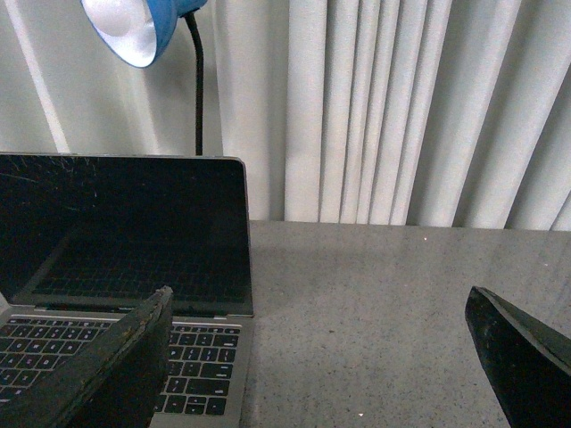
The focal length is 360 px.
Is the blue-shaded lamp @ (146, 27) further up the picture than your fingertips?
Yes.
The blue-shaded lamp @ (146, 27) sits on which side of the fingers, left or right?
For the blue-shaded lamp @ (146, 27), it's left.
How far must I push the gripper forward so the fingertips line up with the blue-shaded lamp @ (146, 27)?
327 millimeters.
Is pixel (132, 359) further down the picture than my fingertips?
Yes.
